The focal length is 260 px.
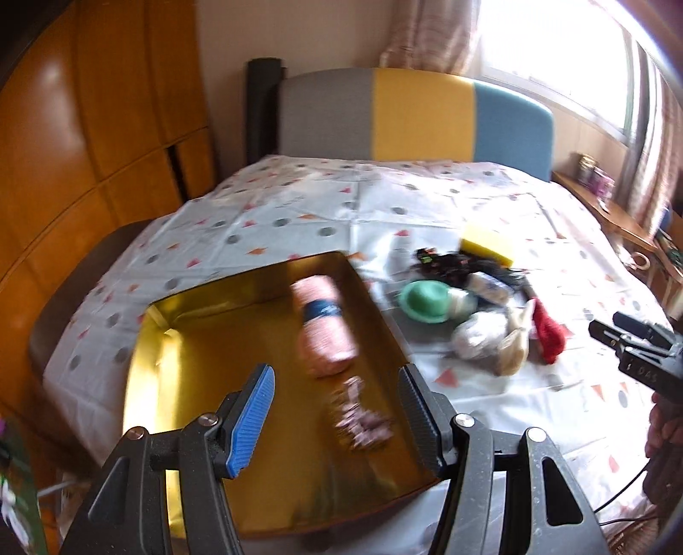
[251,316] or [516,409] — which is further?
[251,316]

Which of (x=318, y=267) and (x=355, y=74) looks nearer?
(x=318, y=267)

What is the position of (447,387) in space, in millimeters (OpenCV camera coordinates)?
(115, 93, 244)

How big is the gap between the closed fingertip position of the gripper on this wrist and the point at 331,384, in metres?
0.135

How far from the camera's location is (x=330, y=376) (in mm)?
261

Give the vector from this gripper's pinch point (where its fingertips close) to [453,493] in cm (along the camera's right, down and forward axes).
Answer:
(2.8, 1.0, -8.7)

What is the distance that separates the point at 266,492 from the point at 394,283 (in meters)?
0.297

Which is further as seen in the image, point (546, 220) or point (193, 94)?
point (193, 94)

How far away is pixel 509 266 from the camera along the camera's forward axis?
1.177ft

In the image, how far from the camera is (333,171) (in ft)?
2.171

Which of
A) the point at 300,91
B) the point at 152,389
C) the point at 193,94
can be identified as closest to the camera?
the point at 152,389

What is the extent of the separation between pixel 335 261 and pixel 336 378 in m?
0.145

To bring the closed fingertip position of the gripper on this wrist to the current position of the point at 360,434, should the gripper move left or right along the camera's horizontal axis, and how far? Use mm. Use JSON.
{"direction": "right", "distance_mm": 21}

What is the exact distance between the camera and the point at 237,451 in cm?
6.5

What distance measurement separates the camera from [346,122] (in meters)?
0.814

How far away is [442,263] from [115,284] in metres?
0.617

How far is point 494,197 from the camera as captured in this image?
1.865ft

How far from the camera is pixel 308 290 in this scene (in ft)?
0.978

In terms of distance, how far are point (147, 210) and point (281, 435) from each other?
107.7cm

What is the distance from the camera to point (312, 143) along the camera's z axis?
2.898 ft

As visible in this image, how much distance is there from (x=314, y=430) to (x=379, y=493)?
8.5 centimetres

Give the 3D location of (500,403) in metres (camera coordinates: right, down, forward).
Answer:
(0.176, 0.112, 0.225)

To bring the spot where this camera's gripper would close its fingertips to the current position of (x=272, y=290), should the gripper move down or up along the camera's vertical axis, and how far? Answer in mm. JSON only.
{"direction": "up", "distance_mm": 46}

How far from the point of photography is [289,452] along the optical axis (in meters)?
0.208

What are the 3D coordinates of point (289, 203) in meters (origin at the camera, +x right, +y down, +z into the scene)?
(-0.102, -0.208, 0.542)

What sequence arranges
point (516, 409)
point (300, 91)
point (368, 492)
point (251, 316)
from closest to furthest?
point (368, 492)
point (516, 409)
point (251, 316)
point (300, 91)

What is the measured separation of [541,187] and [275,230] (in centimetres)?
75.0
